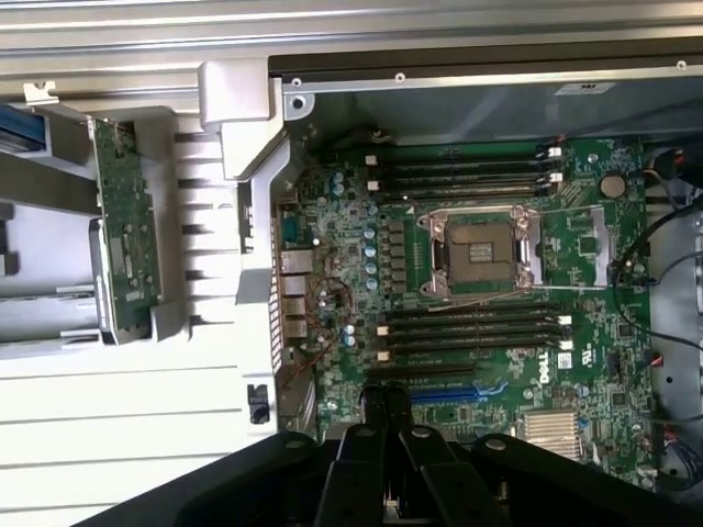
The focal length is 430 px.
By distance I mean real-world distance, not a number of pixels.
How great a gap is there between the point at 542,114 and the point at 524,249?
0.361 ft

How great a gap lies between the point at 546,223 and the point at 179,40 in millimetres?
353

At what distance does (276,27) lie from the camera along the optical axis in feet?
1.221

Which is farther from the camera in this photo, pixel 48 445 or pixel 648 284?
pixel 48 445

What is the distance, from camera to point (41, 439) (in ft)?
1.249

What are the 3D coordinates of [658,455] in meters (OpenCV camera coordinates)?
(0.262, 0.159, 0.365)

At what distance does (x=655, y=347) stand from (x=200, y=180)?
0.416 m

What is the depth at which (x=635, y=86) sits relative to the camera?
0.239 meters

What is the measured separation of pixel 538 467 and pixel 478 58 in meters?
0.186

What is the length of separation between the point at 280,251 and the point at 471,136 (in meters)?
0.178

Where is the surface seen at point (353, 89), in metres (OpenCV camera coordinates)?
(0.001, -0.087, 0.210)

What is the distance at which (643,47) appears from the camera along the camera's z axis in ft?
0.676

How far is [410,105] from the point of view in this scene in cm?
25.0

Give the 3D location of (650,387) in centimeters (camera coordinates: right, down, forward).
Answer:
(25.4, 10.1, 36.3)

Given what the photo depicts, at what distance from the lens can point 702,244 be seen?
14.13 inches

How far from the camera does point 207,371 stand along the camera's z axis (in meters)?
0.379

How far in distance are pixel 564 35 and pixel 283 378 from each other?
1.200 feet

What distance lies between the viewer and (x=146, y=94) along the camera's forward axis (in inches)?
14.78

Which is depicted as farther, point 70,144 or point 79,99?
point 79,99

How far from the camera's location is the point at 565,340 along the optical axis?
354 millimetres
